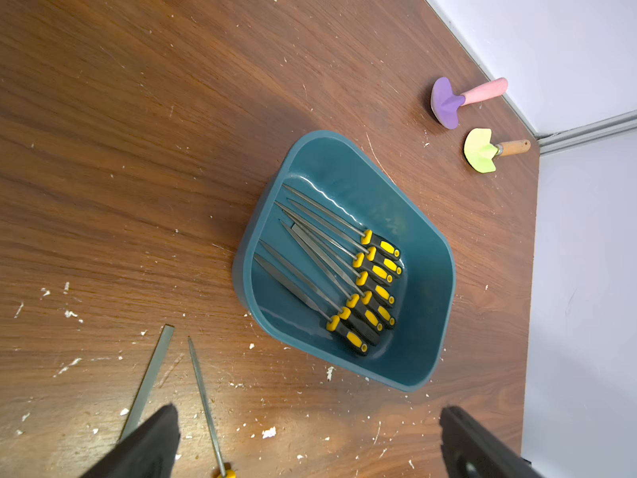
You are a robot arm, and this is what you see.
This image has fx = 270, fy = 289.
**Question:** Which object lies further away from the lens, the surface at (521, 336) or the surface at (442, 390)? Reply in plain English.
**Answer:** The surface at (521, 336) is farther.

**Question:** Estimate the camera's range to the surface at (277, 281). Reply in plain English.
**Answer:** 26.3 cm, roughly.

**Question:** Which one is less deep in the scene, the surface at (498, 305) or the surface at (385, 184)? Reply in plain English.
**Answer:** The nearer one is the surface at (385, 184).

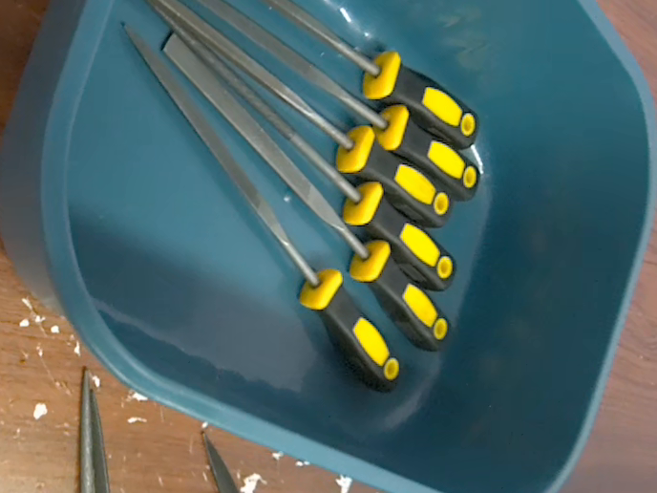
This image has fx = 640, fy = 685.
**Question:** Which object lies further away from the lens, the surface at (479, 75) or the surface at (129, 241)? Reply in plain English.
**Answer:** The surface at (479, 75) is farther.

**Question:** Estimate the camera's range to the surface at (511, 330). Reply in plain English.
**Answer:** 32.2 cm, roughly.

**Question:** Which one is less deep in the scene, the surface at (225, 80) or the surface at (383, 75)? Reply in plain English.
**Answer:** The nearer one is the surface at (225, 80).

